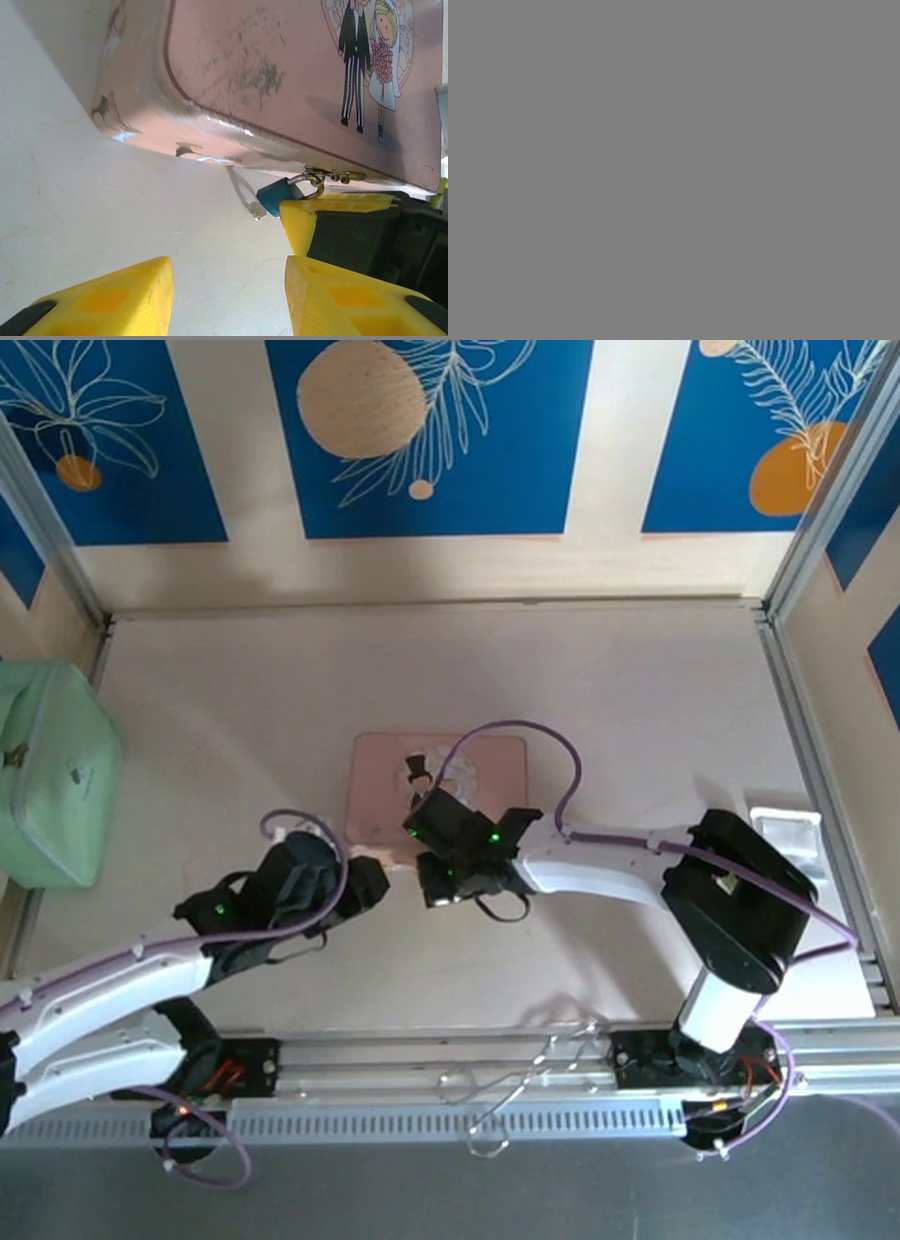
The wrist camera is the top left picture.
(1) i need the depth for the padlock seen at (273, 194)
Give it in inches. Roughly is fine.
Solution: 7in.
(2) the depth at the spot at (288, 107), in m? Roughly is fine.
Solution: Somewhere near 0.11m.
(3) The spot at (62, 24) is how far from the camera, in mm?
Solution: It's about 136mm away.
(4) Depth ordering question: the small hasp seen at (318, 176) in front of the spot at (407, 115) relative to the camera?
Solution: yes
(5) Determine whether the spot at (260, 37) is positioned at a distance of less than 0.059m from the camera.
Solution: no
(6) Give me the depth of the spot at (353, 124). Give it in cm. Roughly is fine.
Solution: Approximately 14cm.
